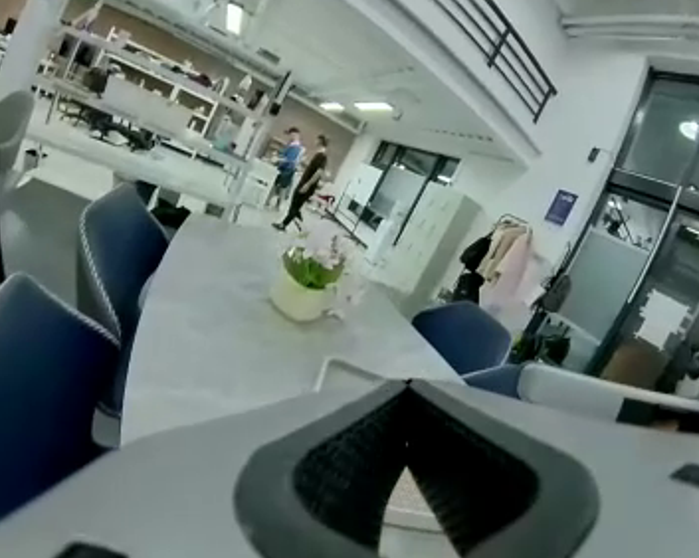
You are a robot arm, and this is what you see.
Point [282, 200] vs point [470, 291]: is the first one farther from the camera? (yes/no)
Yes.
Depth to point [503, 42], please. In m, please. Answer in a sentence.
In this image, the depth of point [503, 42] is roughly 2.68m.
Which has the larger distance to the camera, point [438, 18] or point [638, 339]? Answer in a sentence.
As for point [438, 18] and point [638, 339], the farther away is point [638, 339].
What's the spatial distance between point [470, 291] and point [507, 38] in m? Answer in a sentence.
The estimated distance from point [507, 38] to point [470, 291] is 3.35m.
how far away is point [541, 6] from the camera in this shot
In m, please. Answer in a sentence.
The camera sees point [541, 6] at a depth of 2.62m.
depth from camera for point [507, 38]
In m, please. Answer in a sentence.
The z-distance from the camera to point [507, 38] is 2.71m.
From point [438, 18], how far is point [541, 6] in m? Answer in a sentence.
Point [438, 18] and point [541, 6] are 2.33m apart.
